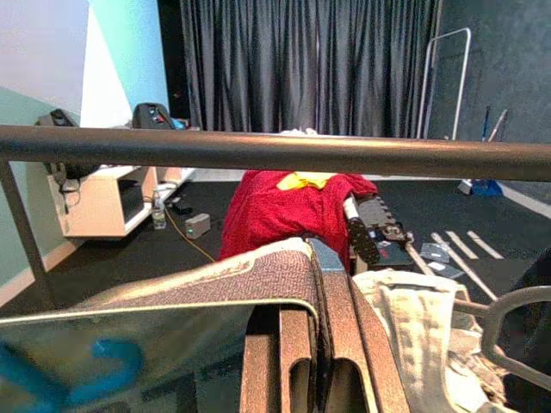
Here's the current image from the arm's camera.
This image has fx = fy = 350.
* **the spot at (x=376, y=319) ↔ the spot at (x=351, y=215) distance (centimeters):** 112
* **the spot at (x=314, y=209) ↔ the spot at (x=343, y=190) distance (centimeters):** 13
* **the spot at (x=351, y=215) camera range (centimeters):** 116
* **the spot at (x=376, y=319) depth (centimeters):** 7
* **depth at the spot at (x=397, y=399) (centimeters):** 6
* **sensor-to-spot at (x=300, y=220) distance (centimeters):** 120
